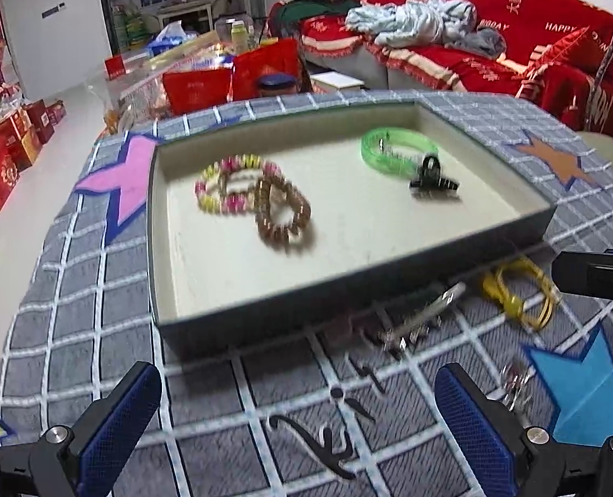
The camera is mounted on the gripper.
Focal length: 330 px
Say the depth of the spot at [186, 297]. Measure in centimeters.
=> about 19.5 centimeters
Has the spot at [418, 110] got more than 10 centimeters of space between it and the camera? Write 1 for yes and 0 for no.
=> 1
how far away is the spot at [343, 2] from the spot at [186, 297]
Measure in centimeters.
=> about 307.4 centimeters
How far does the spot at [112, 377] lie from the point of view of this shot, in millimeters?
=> about 155 millimeters
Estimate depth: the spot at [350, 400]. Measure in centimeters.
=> about 14.8 centimeters
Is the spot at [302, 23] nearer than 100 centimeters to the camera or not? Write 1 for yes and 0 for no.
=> 0
